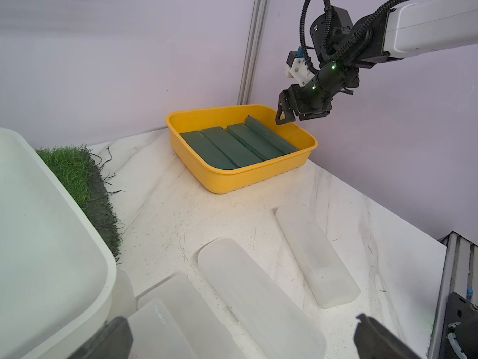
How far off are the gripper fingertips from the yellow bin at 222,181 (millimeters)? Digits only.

372

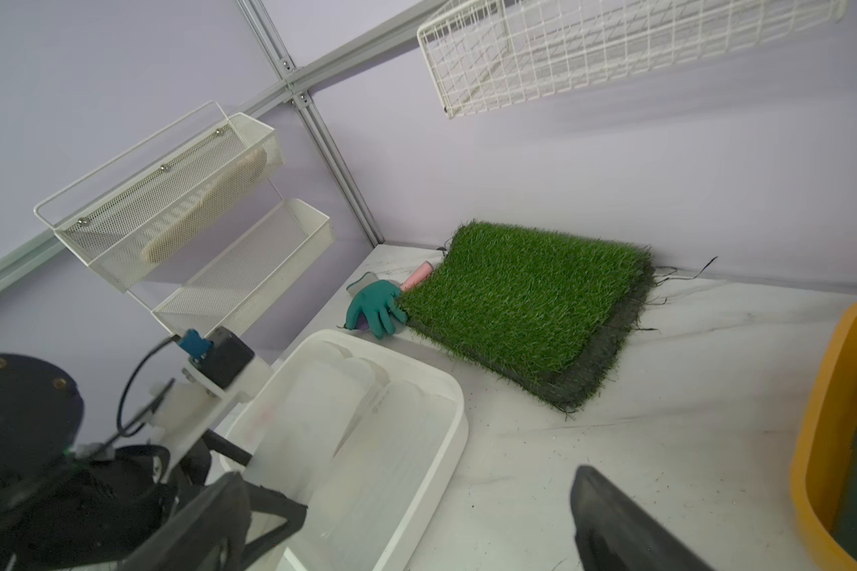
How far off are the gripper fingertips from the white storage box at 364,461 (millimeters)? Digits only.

395

